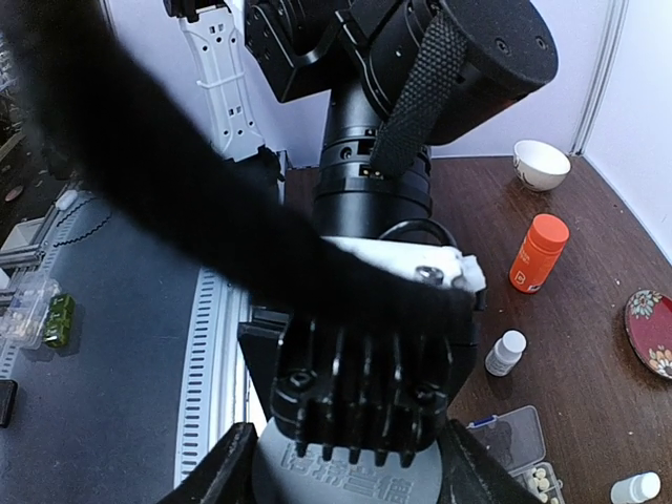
Given the surface at 412,486 and the surface at 625,407, the farther one from the lens is the surface at 625,407.
The white bottle at 506,352 lies at roughly 0.346 m from the camera.
From the viewpoint of this photo, the surface at 133,264 is 0.520 m away.
The distance between the lens and the brown table at 599,399 is 0.339 m.
The surface at 142,316 lies at roughly 0.451 m from the camera.
The camera is separated from the orange bottle at 538,253 by 0.405 m.
The camera depth at the bowl at 541,162 is 0.609 m.
The surface at 396,198 is at a depth of 0.150 m.
